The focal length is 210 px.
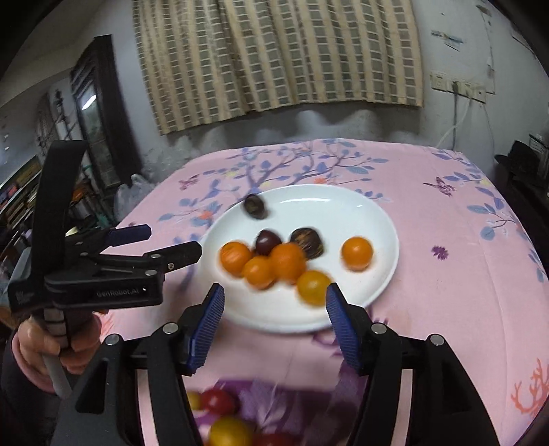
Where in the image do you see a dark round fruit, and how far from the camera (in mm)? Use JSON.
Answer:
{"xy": [254, 206], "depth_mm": 327}

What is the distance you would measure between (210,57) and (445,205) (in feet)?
3.431

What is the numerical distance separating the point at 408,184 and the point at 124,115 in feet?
5.670

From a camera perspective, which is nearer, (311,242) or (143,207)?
(311,242)

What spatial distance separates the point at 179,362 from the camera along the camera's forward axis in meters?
0.061

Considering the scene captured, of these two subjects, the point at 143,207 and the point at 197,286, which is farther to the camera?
the point at 143,207

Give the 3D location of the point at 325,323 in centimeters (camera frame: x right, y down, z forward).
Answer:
(4.2, 7.6, 16.3)

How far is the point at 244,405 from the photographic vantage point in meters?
0.143

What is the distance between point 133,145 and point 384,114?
5.526ft

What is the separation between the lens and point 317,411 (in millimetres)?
129

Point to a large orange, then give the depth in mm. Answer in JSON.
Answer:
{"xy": [287, 262], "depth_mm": 219}

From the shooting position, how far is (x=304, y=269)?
0.731 feet

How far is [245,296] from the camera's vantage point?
23.4 cm

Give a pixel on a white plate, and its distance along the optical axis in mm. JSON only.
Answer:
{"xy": [377, 220], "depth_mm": 261}

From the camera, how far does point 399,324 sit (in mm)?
171

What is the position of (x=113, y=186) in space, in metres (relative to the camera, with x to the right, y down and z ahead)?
(-1.340, -0.388, 1.327)

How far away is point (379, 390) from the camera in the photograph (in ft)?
0.147

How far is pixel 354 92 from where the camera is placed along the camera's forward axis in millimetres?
724

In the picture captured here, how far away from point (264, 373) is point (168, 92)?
125.6cm

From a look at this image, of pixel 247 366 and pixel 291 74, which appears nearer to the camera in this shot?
pixel 247 366
